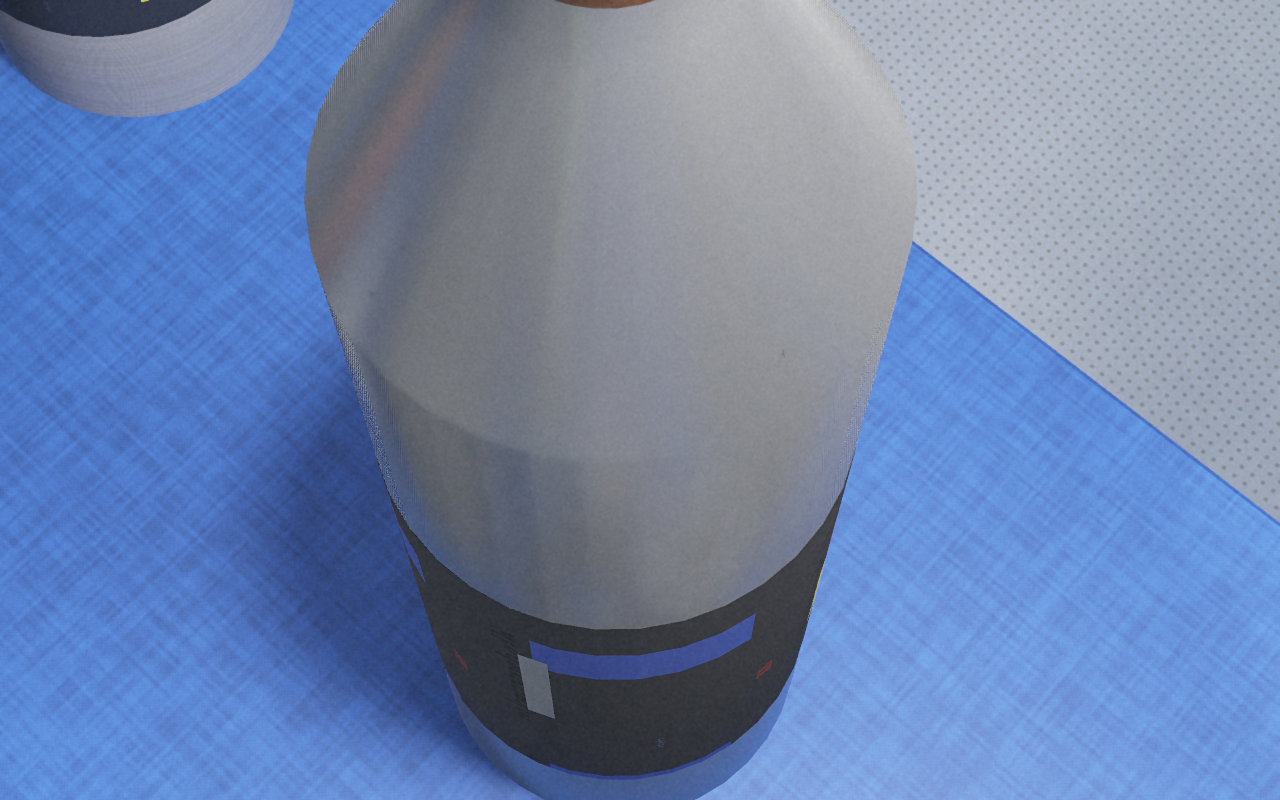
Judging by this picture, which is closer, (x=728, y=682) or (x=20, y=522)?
(x=728, y=682)

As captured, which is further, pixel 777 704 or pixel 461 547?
pixel 777 704

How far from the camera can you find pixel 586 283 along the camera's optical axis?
0.246 m

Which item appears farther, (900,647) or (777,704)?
(900,647)

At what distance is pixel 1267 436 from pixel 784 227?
1.218 m

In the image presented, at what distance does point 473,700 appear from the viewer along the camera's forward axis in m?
0.429

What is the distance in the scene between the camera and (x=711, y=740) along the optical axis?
0.427 metres

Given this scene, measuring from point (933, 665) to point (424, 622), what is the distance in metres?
0.129

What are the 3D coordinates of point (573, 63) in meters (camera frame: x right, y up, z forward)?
(-0.008, 0.039, 0.227)

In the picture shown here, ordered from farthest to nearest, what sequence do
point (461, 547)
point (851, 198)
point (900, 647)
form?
point (900, 647)
point (461, 547)
point (851, 198)

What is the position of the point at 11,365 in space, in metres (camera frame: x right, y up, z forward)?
(-0.168, 0.009, 0.524)

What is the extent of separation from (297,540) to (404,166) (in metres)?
0.269

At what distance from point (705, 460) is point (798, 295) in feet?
0.091

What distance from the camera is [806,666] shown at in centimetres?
49.2

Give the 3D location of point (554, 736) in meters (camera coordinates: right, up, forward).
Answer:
(-0.018, -0.071, 0.412)

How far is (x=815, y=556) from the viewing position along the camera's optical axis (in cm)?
36.0

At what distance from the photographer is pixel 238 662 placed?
49.2 cm

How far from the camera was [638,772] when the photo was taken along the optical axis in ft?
1.424

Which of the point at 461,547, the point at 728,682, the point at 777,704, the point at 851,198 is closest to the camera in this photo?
the point at 851,198

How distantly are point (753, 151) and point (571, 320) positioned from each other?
0.104 ft

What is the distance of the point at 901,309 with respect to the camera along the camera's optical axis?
532 mm

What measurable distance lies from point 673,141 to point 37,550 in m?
0.320

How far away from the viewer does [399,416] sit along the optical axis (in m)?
0.281
